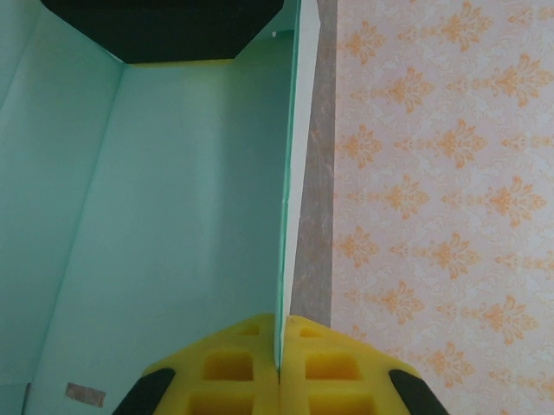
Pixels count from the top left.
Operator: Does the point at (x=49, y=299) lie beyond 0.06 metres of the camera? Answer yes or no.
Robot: Yes.
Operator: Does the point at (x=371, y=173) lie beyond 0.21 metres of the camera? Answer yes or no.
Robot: Yes.
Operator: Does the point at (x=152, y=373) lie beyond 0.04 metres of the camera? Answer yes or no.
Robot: Yes.
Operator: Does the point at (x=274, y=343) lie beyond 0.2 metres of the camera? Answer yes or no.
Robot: No.
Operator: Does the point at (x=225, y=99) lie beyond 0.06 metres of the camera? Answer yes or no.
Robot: Yes.
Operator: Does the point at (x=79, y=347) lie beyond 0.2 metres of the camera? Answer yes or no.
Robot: No.
